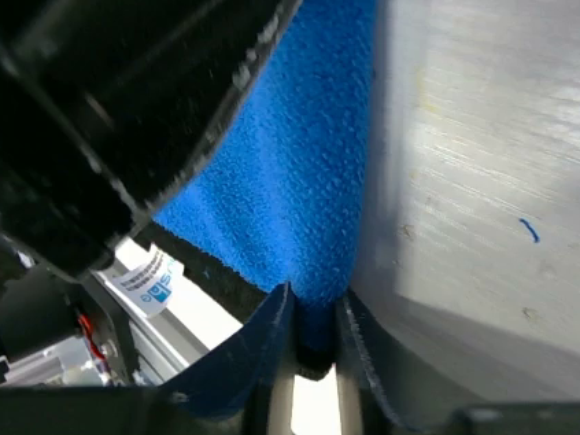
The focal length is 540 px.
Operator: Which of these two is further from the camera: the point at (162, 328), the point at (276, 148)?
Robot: The point at (162, 328) is farther.
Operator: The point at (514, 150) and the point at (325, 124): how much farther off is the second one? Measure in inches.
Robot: 1.1 inches, approximately.
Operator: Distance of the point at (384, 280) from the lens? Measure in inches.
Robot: Close to 5.2 inches.
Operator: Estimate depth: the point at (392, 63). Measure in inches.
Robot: I'd estimate 4.2 inches.
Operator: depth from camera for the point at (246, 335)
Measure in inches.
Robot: Looks like 4.2 inches.
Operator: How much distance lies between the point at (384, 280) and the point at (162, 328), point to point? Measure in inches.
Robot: They're about 8.0 inches apart.
